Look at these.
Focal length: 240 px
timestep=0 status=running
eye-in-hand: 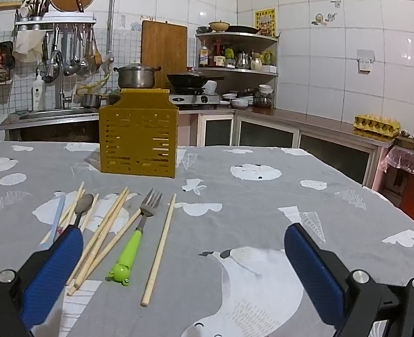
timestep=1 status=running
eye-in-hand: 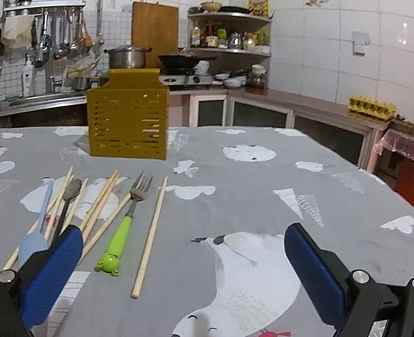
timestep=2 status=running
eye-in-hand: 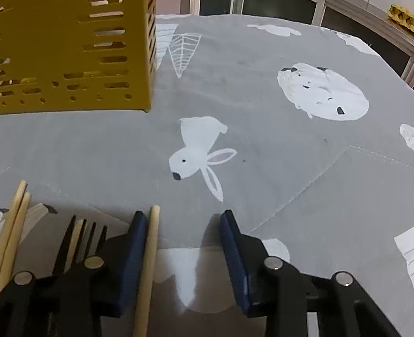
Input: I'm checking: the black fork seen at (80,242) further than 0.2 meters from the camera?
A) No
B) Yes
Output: A) No
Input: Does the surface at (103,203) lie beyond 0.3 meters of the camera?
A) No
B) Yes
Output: A) No
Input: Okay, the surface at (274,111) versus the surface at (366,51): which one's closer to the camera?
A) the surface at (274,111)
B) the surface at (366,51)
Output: A) the surface at (274,111)
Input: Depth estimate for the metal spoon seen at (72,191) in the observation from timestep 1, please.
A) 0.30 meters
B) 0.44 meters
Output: A) 0.30 meters
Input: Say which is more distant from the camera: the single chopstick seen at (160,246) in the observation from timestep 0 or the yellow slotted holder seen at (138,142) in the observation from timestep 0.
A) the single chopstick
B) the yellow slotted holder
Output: B) the yellow slotted holder
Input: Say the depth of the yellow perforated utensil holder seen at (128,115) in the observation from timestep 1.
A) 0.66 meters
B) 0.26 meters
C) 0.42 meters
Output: C) 0.42 meters
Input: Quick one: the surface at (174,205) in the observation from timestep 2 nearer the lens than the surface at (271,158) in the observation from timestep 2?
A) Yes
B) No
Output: A) Yes
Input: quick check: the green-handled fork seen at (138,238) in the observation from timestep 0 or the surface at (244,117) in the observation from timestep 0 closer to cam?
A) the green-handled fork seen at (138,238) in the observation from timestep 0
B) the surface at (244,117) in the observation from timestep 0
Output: A) the green-handled fork seen at (138,238) in the observation from timestep 0
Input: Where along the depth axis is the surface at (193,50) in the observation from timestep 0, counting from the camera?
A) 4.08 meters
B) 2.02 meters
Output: B) 2.02 meters
